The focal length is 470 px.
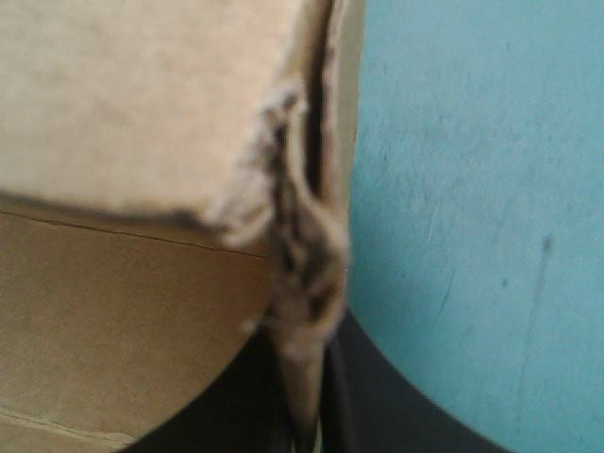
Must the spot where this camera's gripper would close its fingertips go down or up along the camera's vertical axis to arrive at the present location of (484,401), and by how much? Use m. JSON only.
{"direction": "down", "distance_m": 0.092}

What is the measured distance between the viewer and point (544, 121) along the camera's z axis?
0.32m

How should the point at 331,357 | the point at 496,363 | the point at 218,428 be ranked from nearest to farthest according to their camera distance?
the point at 218,428 < the point at 331,357 < the point at 496,363

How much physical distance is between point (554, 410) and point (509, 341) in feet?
0.15

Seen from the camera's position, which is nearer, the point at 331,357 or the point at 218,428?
the point at 218,428

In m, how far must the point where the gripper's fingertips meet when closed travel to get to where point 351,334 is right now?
0.03

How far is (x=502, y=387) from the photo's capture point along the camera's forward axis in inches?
11.59

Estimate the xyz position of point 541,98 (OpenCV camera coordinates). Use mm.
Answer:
(163, -72, 319)

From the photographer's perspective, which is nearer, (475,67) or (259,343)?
(259,343)

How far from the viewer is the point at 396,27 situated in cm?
34.8

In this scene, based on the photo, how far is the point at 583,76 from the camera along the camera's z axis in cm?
31.6

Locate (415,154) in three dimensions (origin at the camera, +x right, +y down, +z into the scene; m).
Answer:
(0.080, -0.035, 0.327)

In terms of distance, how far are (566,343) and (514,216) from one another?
8.4 centimetres

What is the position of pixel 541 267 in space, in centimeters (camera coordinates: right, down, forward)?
(15.3, 4.0, 30.1)

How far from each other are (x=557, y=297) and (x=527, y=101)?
0.13 metres

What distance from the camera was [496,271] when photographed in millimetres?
305

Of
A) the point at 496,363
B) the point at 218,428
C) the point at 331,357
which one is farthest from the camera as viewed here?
the point at 496,363

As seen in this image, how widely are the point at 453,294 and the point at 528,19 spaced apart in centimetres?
20.0

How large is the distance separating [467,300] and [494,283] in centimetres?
2.0

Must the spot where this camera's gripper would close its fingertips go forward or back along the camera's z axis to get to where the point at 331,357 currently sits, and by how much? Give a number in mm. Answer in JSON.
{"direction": "back", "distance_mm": 33}

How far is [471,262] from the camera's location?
30.9cm

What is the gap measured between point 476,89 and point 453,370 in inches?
7.50

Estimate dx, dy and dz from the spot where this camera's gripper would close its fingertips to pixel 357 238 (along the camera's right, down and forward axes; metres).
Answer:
(0.038, -0.008, 0.203)

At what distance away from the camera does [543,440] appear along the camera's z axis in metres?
0.29

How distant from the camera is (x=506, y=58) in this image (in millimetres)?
328

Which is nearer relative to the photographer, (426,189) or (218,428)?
(218,428)

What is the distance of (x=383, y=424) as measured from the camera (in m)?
0.07
